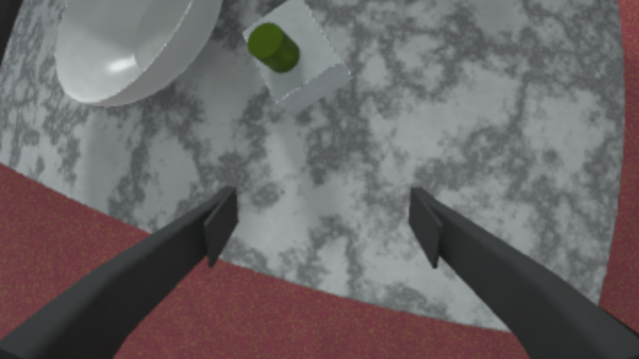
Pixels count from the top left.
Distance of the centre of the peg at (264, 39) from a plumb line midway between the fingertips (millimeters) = 133 millimeters
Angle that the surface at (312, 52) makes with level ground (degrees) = 0°
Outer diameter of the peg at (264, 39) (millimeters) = 28 millimeters
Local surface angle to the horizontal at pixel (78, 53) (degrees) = 70°
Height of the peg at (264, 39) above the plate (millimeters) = 33 millimeters
